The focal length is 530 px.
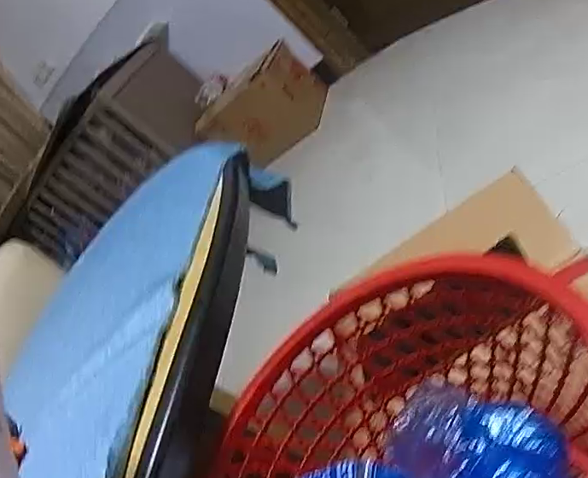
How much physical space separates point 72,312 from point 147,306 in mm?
328

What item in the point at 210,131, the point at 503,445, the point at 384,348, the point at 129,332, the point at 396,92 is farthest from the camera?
the point at 210,131

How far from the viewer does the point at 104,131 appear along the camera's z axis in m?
2.192

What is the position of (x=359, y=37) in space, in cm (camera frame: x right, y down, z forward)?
(28.4, -104.0, 253.4)

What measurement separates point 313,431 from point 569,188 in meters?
0.934

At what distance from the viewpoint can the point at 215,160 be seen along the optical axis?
1.767ft

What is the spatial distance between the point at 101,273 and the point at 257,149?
1.835m

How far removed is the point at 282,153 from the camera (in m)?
2.431

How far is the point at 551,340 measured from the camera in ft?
0.710

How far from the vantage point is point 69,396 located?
1.467 ft

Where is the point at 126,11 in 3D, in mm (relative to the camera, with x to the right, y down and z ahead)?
(-913, -1212, 2482)

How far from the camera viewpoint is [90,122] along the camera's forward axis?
215.7cm

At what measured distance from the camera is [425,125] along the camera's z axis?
1.652m

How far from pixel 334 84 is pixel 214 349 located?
8.256 ft

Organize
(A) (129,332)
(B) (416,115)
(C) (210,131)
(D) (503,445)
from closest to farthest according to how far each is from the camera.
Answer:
1. (D) (503,445)
2. (A) (129,332)
3. (B) (416,115)
4. (C) (210,131)

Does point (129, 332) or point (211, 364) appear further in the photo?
point (129, 332)

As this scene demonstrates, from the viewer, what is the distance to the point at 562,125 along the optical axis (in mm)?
1164

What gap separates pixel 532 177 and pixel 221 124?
5.108ft

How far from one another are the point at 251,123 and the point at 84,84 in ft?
3.823

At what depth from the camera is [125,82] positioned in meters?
2.221

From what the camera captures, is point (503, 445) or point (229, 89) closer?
point (503, 445)

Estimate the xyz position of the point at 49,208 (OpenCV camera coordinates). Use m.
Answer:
(-1.248, -0.208, 2.468)

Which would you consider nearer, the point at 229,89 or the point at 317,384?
the point at 317,384
